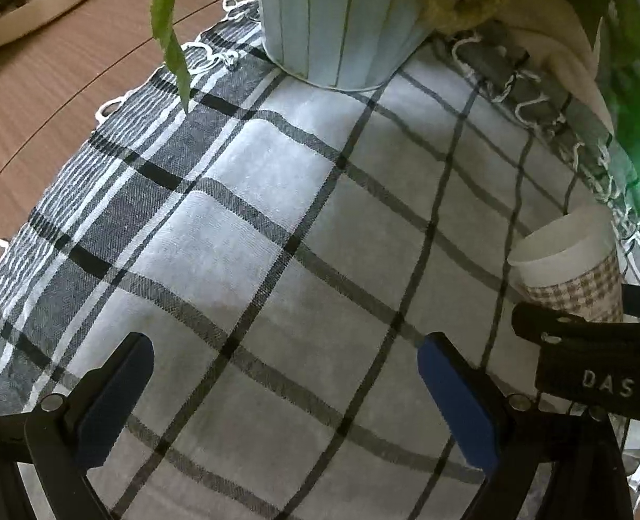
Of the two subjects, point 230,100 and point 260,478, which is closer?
point 260,478

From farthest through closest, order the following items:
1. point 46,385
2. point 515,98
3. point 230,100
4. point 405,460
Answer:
point 515,98
point 230,100
point 405,460
point 46,385

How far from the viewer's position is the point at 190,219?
0.134 metres

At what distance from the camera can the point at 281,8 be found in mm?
128

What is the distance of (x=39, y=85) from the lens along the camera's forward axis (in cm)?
13.8

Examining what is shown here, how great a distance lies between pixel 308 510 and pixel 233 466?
4.1 centimetres

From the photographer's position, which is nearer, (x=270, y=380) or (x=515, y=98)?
(x=270, y=380)

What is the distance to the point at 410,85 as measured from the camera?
199 mm

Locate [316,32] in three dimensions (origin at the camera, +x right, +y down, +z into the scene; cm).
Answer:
(0.1, -11.5, 13.5)

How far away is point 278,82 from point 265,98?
0.053 ft

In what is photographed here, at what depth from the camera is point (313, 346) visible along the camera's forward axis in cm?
13.5

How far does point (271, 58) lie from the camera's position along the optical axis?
0.175m

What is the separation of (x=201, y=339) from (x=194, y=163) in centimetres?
8.4

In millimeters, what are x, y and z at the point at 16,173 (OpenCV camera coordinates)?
(-175, -48, 120)

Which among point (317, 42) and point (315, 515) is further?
point (317, 42)

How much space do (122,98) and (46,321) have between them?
0.131 m

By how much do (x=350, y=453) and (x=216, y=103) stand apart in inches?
7.41

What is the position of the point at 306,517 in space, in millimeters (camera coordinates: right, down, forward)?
(-2, 116, 112)

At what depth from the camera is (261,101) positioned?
16.3cm

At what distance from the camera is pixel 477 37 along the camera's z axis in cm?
19.9

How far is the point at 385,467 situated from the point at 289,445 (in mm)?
48

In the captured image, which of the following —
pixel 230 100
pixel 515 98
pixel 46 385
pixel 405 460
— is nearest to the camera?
pixel 46 385

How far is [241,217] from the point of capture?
14.1 cm
